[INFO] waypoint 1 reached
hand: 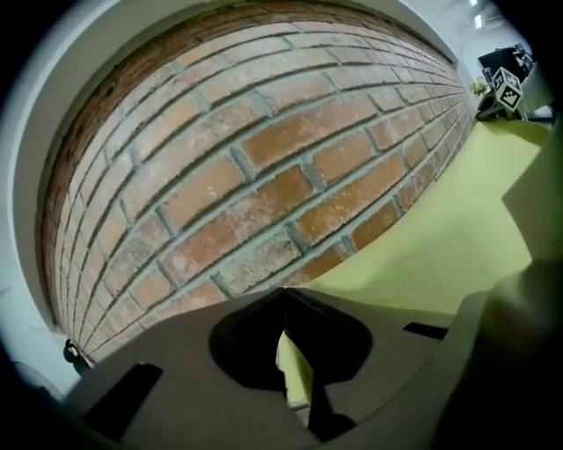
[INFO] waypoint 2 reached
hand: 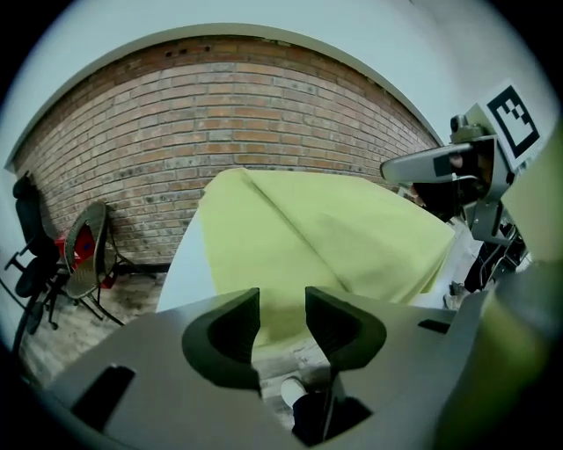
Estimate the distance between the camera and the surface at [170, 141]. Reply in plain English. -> The camera is 0.462 meters from the surface at [170, 141].
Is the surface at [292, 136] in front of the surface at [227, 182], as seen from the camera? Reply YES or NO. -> NO
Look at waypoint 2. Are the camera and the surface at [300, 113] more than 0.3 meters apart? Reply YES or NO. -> YES
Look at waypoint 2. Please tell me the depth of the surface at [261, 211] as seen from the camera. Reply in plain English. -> I'd estimate 0.219 meters.
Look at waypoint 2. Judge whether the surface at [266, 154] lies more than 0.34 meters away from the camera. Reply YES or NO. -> YES
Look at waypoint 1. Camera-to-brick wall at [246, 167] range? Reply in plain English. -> 0.143 meters, roughly.
